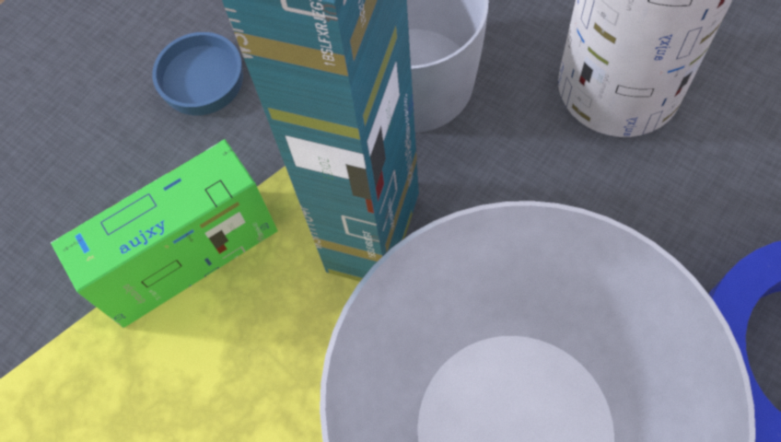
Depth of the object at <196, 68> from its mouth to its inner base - 0.9 centimetres
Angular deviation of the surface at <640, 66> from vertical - 0 degrees
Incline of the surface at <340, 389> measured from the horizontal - 78 degrees
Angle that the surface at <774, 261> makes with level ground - 0 degrees
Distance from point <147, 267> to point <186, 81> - 13.5 centimetres
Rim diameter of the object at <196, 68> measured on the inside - 4.6 centimetres
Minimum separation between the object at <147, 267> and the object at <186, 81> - 5.5 centimetres
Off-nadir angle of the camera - 24 degrees
